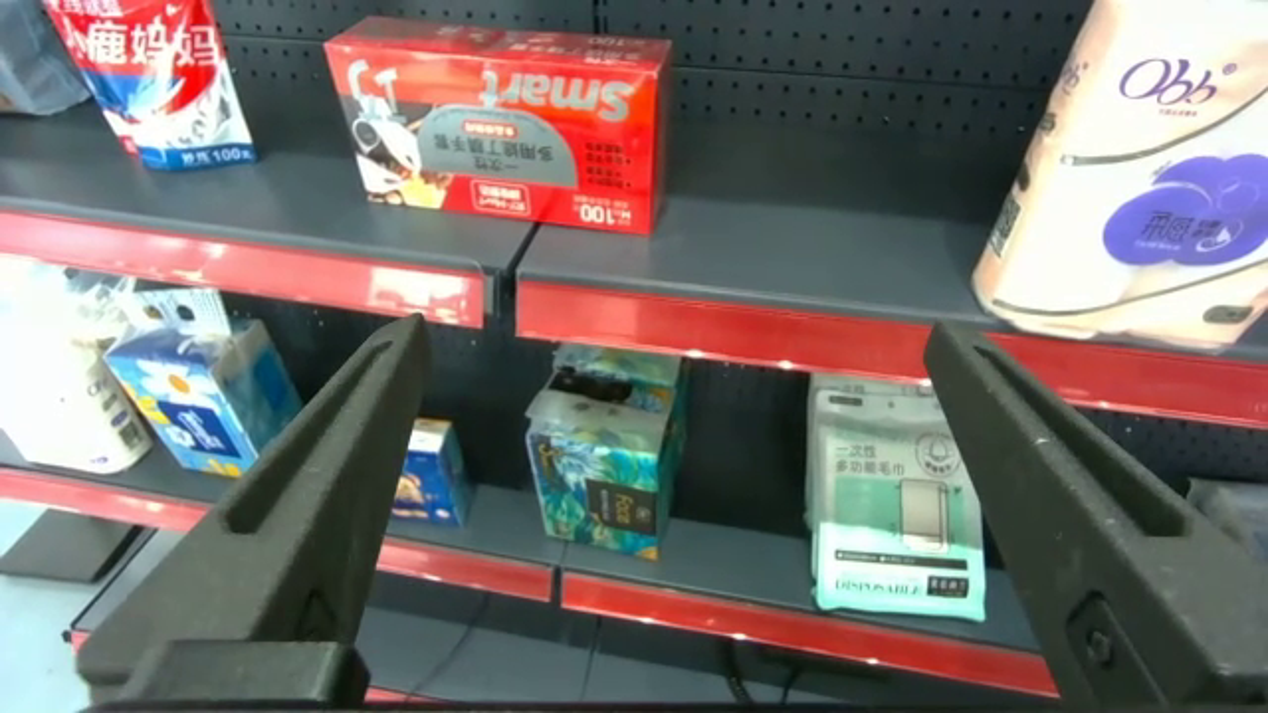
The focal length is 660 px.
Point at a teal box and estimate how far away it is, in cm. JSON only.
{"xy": [209, 387], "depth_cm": 65.8}
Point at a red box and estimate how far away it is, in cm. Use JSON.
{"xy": [508, 121], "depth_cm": 45.0}
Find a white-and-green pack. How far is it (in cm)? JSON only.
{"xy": [892, 498], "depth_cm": 68.9}
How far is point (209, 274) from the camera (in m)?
0.48
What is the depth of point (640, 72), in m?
0.42
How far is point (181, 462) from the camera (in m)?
0.75
